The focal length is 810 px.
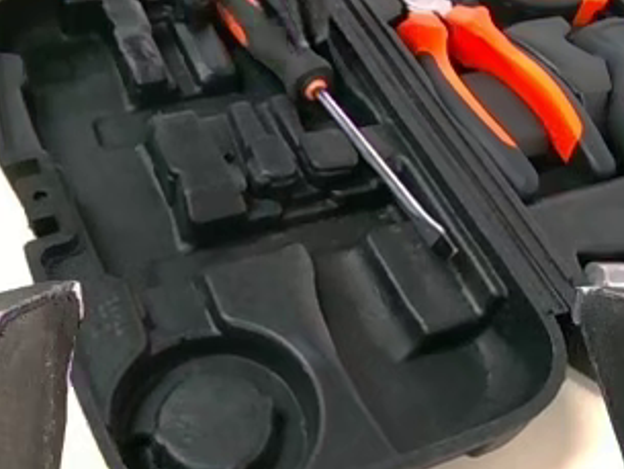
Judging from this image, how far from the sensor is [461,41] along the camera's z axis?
1.136 ft

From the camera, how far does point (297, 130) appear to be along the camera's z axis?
0.986 ft

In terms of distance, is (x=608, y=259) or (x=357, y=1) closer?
(x=608, y=259)

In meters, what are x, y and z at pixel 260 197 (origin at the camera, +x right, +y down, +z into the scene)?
(-0.018, -0.013, 0.286)

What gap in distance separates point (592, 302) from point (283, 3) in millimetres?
243

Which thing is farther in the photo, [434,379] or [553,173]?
[553,173]

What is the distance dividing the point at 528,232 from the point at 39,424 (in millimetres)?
214

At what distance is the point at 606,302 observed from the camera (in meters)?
0.095

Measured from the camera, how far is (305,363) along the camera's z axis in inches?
9.21

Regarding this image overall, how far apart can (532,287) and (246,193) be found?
0.102m

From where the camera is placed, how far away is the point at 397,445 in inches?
9.24

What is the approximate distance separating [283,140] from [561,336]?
4.82 inches

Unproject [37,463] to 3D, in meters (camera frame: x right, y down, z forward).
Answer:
(-0.028, 0.023, 0.079)

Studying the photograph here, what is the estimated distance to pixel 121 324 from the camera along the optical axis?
0.780 ft

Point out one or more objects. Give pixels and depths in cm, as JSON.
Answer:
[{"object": "screwdriver", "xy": [283, 44], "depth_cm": 32.9}]

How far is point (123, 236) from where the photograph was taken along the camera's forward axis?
0.279 metres

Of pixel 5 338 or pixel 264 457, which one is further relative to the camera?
pixel 264 457

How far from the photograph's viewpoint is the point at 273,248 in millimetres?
282
